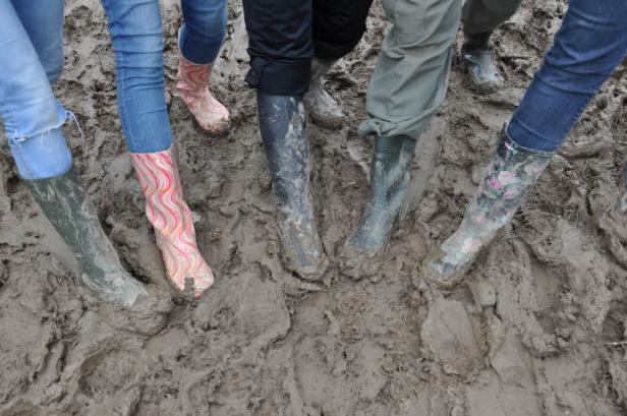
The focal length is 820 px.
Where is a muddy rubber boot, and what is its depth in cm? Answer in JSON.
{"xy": [291, 182], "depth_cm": 184.8}
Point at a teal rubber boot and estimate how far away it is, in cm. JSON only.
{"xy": [381, 202], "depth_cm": 189.1}
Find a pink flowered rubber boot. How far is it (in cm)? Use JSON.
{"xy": [486, 211], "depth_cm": 177.5}
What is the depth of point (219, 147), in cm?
215.8
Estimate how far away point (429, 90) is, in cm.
171.7
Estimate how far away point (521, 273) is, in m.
1.85
